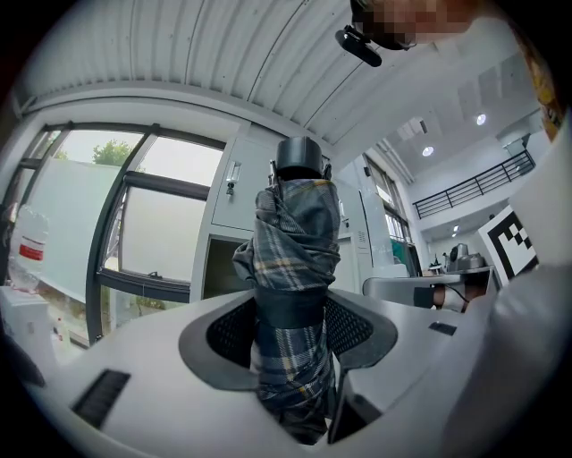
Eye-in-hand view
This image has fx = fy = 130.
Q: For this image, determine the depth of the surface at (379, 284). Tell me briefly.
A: Maybe 126 mm.
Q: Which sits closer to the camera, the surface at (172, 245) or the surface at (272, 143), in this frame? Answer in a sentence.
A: The nearer one is the surface at (172, 245).
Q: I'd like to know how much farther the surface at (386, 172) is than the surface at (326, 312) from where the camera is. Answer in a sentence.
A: The surface at (386, 172) is 4439 mm farther back.
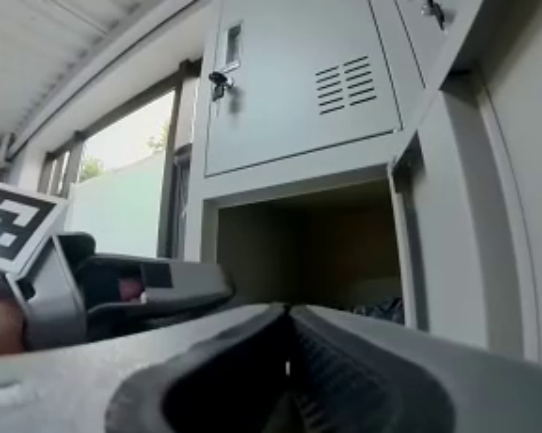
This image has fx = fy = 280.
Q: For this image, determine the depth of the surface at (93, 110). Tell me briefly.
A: Maybe 2309 mm.
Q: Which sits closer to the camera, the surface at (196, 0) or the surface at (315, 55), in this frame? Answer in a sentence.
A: The nearer one is the surface at (315, 55).
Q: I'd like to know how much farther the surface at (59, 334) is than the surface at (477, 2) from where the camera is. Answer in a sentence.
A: The surface at (59, 334) is 51 mm farther back.
